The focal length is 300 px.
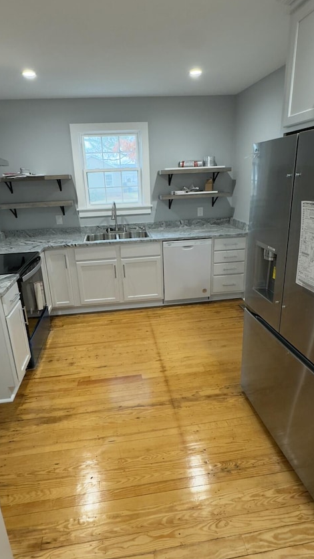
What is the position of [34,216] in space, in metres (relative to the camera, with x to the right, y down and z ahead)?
(-1.57, -0.80, 3.78)

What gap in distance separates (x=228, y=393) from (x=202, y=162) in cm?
286

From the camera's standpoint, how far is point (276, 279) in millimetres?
1668

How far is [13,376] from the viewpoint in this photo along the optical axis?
2.19 m

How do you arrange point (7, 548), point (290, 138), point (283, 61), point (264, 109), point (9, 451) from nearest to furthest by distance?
point (7, 548) → point (290, 138) → point (9, 451) → point (283, 61) → point (264, 109)

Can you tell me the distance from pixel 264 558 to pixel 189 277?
2621mm

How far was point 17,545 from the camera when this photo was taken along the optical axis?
1387 millimetres

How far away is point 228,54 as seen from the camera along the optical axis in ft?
7.94

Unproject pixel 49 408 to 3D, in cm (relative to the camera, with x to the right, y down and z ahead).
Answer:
(-78, 93, 219)

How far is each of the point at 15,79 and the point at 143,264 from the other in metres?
2.20

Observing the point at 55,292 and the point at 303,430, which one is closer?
the point at 303,430

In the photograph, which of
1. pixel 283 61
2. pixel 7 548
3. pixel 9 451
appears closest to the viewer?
pixel 7 548

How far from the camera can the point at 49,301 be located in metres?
3.45

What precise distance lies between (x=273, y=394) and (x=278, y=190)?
3.80 ft

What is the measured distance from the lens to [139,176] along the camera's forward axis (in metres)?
3.85

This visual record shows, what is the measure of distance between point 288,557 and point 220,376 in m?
1.20

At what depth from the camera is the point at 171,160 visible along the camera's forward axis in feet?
12.7

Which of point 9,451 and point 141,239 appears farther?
point 141,239

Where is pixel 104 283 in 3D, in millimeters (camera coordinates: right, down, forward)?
(-624, 45, 3555)

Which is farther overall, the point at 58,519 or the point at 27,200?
the point at 27,200

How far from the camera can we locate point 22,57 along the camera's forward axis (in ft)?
7.25

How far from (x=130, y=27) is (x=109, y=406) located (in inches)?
101

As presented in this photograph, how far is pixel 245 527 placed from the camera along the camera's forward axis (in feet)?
4.75
